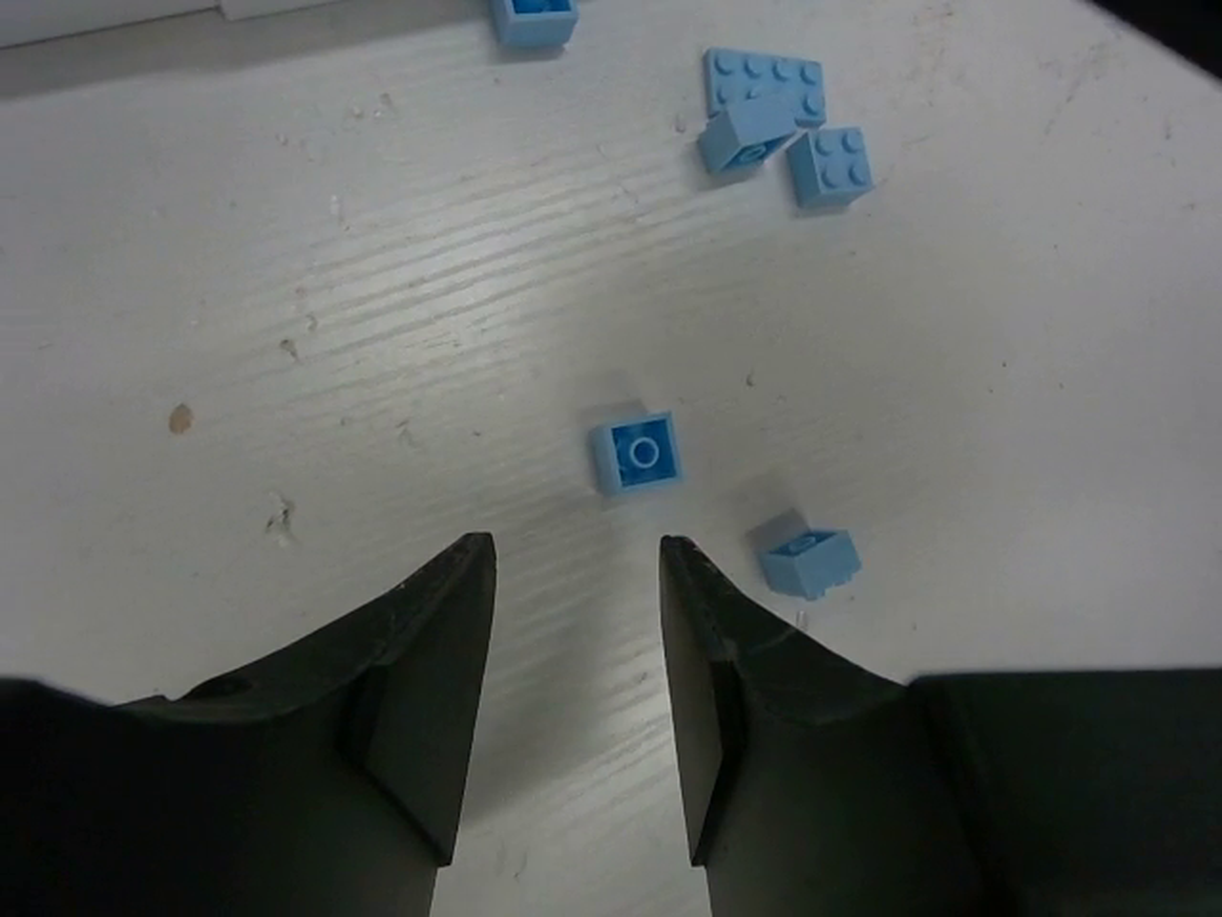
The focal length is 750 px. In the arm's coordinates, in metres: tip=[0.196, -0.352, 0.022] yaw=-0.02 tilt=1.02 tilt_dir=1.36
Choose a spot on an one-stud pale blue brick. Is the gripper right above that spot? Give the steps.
One-stud pale blue brick: at (640, 453)
Spot straight below the gripper: (566, 550)
Gap right in the image ≈ 0.016 m
Gap up in the image ≈ 0.020 m
Image right, in the arm's axes = (cos(yaw), sin(yaw)) = (cos(-0.02), sin(-0.02)) = (1.000, -0.020)
Image up, in the arm's axes = (-sin(yaw), cos(yaw)) = (0.020, 1.000)
Move = gap right × image right + gap up × image up = 0.016 × (1.000, -0.020) + 0.020 × (0.020, 1.000) = (0.016, 0.020) m
Target = tip + move = (0.196, -0.352) + (0.016, 0.020) = (0.212, -0.332) m
Length of the move = √(0.016² + 0.020²) = 0.026 m
Lined up (within 0.02 m)? 0.026 ≥ 0.02, so no
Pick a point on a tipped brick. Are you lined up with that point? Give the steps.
Tipped brick: at (808, 556)
Spot straight below the gripper: (566, 550)
Gap right in the image ≈ 0.052 m
Gap up in the image ≈ -0.002 m
Image right, in the arm's axes = (cos(yaw), sin(yaw)) = (cos(-0.02), sin(-0.02)) = (1.000, -0.020)
Image up, in the arm's axes = (-sin(yaw), cos(yaw)) = (0.020, 1.000)
Move = gap right × image right + gap up × image up = 0.052 × (1.000, -0.020) + (-0.002) × (0.020, 1.000) = (0.052, -0.003) m
Target = tip + move = (0.196, -0.352) + (0.052, -0.003) = (0.248, -0.355) m
Length of the move = √(0.052² + (-0.003)²) = 0.052 m
Lined up (within 0.02 m)? 0.052 ≥ 0.02, so no
